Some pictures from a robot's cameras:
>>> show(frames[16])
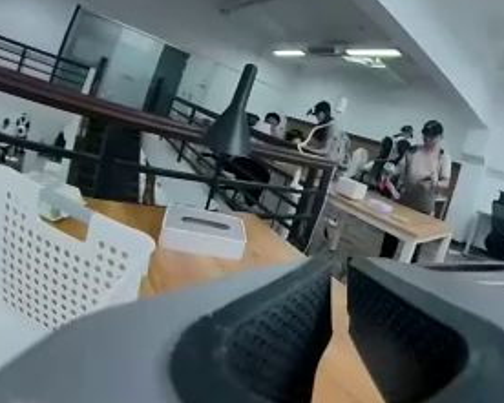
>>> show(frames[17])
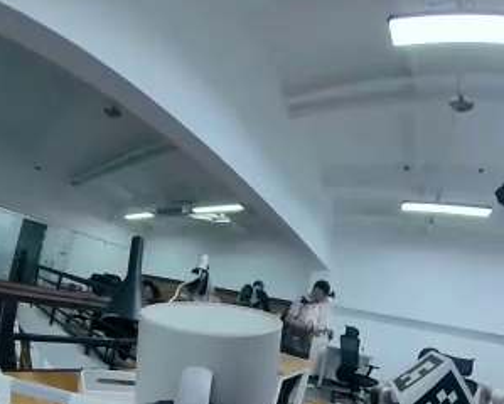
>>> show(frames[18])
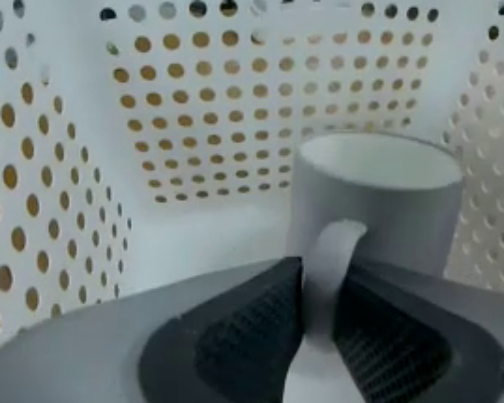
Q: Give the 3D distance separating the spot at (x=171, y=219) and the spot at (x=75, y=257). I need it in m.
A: 0.08 m
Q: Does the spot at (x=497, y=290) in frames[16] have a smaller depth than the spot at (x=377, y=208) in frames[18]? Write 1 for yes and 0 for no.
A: 1
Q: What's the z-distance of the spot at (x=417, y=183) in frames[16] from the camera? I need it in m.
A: 2.30 m
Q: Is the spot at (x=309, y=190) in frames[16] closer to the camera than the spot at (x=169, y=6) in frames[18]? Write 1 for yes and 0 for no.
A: 0
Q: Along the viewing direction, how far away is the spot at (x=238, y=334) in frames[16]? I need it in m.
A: 0.08 m
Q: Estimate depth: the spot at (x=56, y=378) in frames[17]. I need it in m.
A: 0.50 m
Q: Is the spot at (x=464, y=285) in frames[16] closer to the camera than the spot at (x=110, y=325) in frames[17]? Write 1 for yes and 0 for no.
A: 1
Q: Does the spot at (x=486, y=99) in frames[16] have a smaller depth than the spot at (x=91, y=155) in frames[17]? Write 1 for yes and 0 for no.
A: 1
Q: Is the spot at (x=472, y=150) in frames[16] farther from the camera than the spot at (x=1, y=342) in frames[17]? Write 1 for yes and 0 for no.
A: 1
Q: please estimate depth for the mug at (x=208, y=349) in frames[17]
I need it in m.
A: 0.09 m
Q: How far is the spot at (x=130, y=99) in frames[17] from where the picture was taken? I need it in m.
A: 1.39 m
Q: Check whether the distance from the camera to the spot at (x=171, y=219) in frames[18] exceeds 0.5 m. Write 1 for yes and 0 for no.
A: 0
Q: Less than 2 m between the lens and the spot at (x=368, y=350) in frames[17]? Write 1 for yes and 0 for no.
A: 0
